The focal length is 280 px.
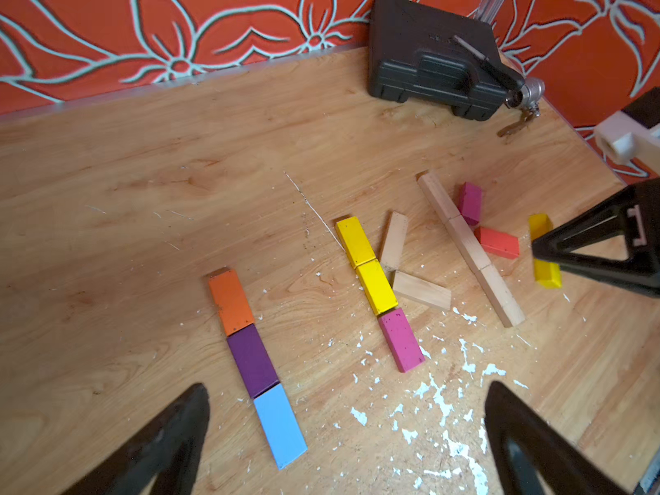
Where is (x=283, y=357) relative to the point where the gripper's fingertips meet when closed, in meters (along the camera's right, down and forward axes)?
(-0.054, 0.061, 0.205)

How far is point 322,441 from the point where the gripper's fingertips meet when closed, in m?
0.224

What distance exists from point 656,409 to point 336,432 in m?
0.418

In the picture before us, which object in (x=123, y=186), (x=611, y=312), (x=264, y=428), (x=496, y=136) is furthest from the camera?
(x=496, y=136)

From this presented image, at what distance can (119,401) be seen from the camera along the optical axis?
27.0 cm

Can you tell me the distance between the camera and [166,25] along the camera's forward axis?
1.251 ft

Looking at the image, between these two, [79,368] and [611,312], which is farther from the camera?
[611,312]

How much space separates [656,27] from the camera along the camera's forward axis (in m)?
0.437

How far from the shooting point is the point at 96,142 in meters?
0.361

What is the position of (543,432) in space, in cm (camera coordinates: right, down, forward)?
(5.6, 4.5, 7.0)

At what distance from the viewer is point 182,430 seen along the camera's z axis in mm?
86

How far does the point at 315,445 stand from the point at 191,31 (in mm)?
519

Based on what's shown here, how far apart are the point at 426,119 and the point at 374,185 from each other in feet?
0.576

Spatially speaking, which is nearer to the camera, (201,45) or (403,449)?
(403,449)

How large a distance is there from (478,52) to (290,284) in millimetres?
465

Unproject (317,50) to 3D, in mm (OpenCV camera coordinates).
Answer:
(-23, -348, 514)

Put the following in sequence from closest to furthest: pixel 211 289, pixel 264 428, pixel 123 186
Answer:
pixel 264 428 → pixel 211 289 → pixel 123 186

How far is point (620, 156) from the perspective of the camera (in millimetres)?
218

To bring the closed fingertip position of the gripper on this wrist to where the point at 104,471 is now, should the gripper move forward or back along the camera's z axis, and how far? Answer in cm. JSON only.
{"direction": "back", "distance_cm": 3.1}

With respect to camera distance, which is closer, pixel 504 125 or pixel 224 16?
pixel 224 16

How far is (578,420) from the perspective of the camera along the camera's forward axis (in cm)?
31.8

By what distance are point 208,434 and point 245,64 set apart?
0.497 meters

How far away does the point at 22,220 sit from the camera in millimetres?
315

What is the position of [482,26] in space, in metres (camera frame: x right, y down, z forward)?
(0.286, -0.387, 0.489)

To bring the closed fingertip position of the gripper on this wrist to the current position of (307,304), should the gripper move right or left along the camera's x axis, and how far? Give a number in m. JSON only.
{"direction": "left", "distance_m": 0.031}

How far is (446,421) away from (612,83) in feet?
2.267

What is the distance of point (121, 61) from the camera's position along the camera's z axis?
0.389 meters
